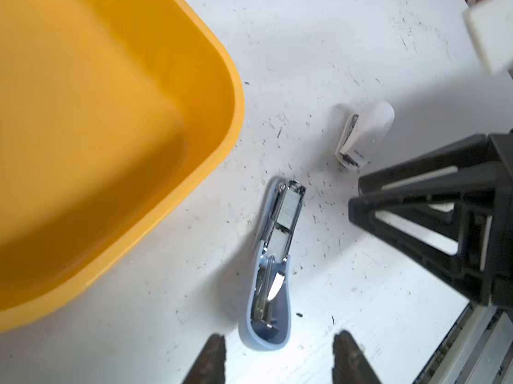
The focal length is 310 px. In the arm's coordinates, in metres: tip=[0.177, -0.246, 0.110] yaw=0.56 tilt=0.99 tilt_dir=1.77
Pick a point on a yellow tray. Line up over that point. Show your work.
Yellow tray: at (41, 96)
Going straight down, the gripper lands at: (189, 337)
Offset right in the picture ≈ -0.099 m
Offset up in the picture ≈ 0.119 m
Picture right, in the arm's axes = (cos(yaw), sin(yaw)) = (cos(0.56), sin(0.56)) = (0.847, 0.531)
Picture up, in the arm's axes = (-sin(yaw), cos(yaw)) = (-0.531, 0.847)
Move = offset right · picture right + offset up · picture up = -0.099 · (0.847, 0.531) + 0.119 · (-0.531, 0.847) = (-0.147, 0.048) m
Target = tip + move = (0.177, -0.246) + (-0.147, 0.048) = (0.030, -0.198) m
Length of the move = √((-0.147)² + 0.048²) = 0.155 m
Already lined up (within 0.02 m)? 0.155 ≥ 0.02, so no
